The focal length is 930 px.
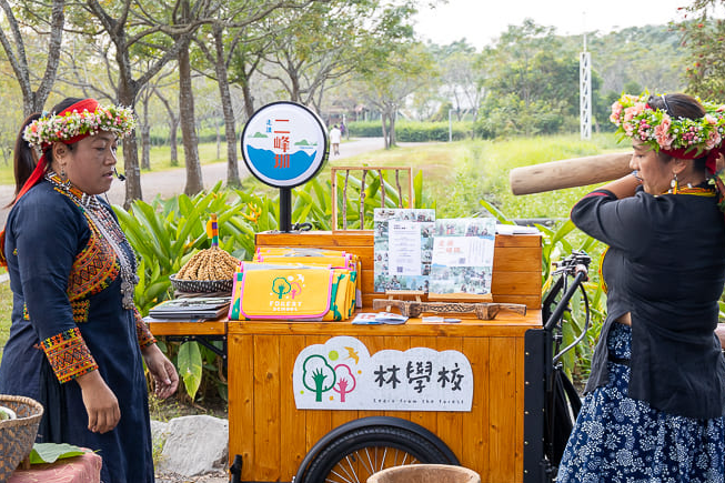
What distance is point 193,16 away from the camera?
20.0 m

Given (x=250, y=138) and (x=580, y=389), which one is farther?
(x=580, y=389)

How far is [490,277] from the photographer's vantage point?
3729 mm

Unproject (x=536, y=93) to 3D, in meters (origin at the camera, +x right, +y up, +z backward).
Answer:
(9.74, 8.22, -51.63)

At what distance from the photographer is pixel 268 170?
13.7 feet

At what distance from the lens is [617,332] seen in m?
2.79

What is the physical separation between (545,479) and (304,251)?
1339 millimetres

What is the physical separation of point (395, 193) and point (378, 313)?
3.13 meters

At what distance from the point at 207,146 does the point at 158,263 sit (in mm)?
74305

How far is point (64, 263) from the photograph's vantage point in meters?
2.87

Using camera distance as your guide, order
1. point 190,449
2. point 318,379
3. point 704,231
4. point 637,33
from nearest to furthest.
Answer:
1. point 704,231
2. point 318,379
3. point 190,449
4. point 637,33

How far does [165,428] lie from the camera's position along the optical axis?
5.91m

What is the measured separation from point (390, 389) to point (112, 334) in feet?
3.58

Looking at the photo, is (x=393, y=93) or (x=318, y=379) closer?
(x=318, y=379)

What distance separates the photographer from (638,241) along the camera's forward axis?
2666 mm

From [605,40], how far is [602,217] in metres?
74.5

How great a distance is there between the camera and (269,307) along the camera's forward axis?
3670mm

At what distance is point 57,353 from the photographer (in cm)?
284

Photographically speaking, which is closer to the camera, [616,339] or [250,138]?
[616,339]

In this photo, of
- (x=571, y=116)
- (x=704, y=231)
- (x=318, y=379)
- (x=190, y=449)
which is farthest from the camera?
(x=571, y=116)

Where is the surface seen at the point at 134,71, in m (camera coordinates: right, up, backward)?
(-8.62, 6.44, -36.07)

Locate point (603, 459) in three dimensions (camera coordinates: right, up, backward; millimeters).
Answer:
(726, -656, -2743)

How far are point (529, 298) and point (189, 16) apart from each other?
1736 cm
